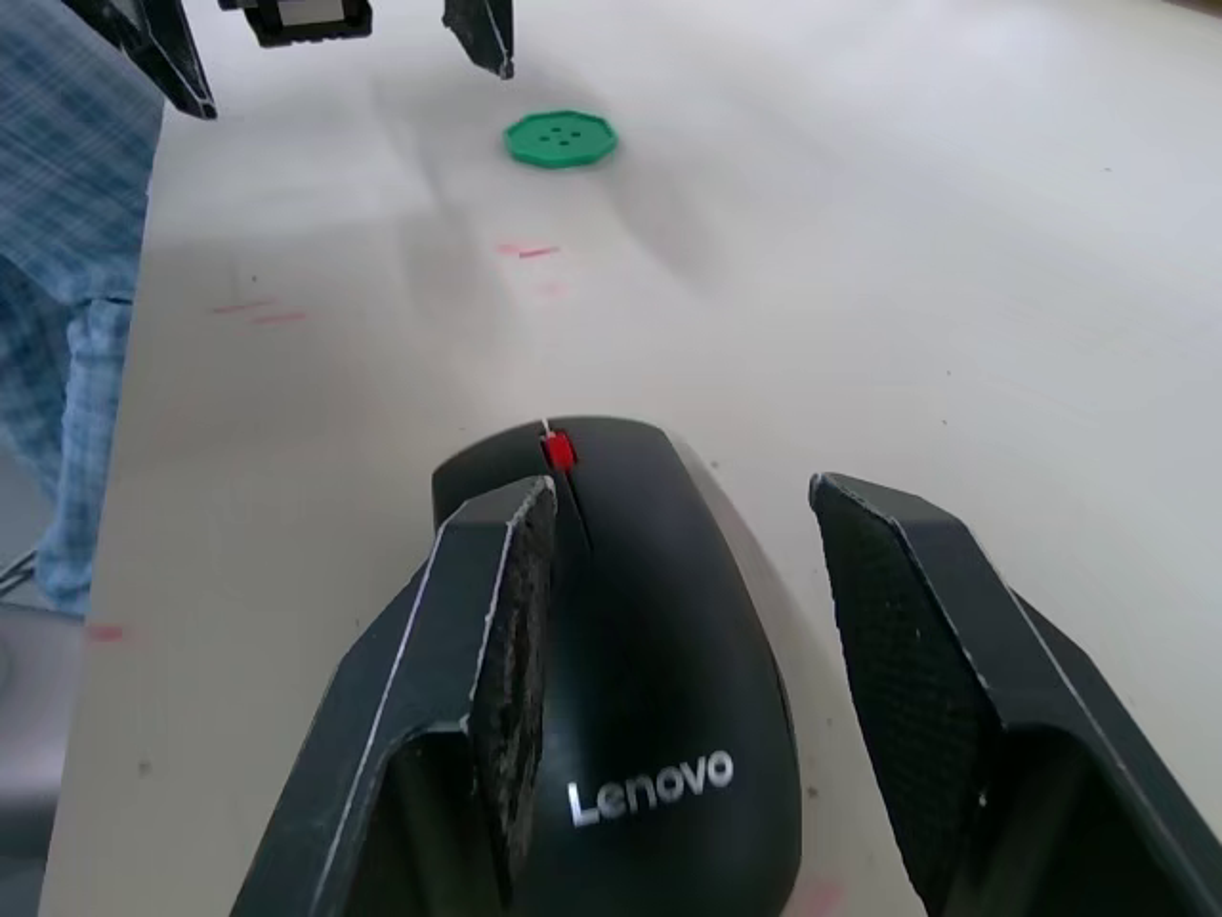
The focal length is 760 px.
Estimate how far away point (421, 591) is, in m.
0.07
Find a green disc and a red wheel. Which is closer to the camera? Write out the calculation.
Green disc: at (558, 140), depth ≈ 32.3 cm
Red wheel: at (558, 453), depth ≈ 16.3 cm
Comparison: 16.3 < 32.3
Closer: red wheel
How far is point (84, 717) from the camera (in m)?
0.15
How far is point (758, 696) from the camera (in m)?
0.13
